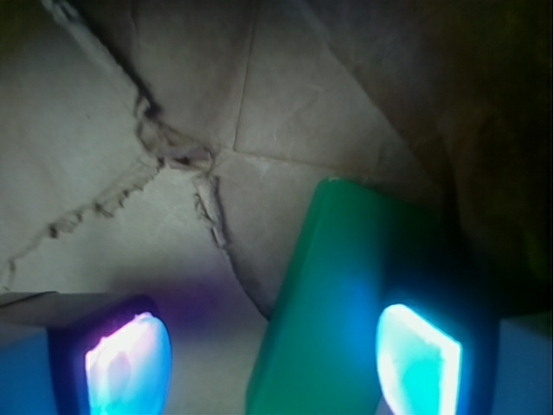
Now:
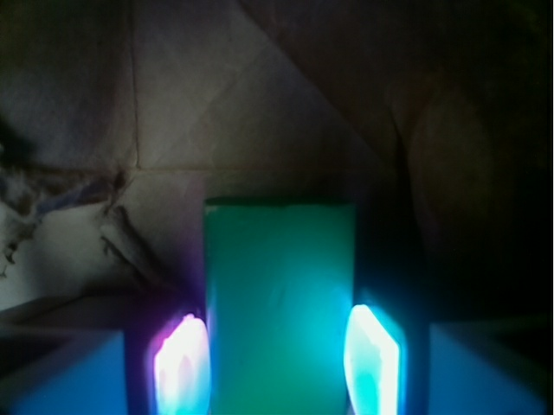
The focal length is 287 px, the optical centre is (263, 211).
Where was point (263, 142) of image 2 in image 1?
[331, 146]
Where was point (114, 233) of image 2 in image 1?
[206, 194]
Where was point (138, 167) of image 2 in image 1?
[233, 148]
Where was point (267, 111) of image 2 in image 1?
[337, 123]
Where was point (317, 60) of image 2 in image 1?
[382, 91]
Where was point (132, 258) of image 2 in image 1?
[212, 217]
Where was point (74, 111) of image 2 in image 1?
[197, 102]
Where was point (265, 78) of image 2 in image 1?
[340, 99]
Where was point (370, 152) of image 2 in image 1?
[417, 168]
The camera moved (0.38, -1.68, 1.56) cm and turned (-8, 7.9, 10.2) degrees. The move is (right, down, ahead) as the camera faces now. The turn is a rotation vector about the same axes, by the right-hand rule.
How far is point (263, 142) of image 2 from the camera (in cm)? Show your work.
Same point in image 1: (331, 146)
Lens distortion: small
Corrected for the turn = (331, 146) rotated by (8, -7.9, -10.2) degrees = (276, 96)
Shift in y = 96 - 142 = -46 px
Pixels from centre = 96 - 211 = -115 px
Depth = (focal length × move down - pixels from centre × move ahead) / shift = (287 × (-1.68) - (-115) × 1.56) / (-46) = (-482.16 - (-179.4)) / (-46) = -302.76 / (-46) = 6.6 cm
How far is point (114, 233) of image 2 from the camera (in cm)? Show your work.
Same point in image 1: (206, 194)
Lens distortion: small
Corrected for the turn = (206, 194) rotated by (8, -7.9, -10.2) degrees = (156, 167)
Shift in y = 167 - 233 = -66 px
Pixels from centre = 167 - 211 = -44 px
Depth = (focal length × move down - pixels from centre × move ahead) / shift = (287 × (-1.68) - (-44) × 1.56) / (-66) = (-482.16 - (-68.64)) / (-66) = -413.52 / (-66) = 6.3 cm
